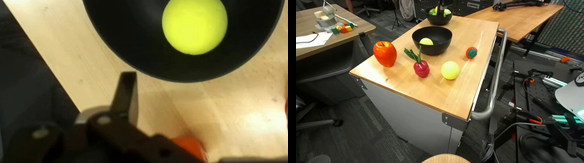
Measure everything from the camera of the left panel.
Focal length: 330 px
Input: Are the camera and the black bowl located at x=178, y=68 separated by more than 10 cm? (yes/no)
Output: Yes.
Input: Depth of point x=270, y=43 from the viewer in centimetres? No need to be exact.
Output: I'd estimate 31 cm.
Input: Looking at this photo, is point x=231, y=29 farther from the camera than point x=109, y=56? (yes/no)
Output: No.
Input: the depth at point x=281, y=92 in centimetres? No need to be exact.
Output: Its depth is about 32 cm.
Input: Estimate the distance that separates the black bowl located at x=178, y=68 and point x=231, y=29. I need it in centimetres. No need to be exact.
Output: 6 cm or so.
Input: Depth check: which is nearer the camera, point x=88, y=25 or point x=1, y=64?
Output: point x=88, y=25
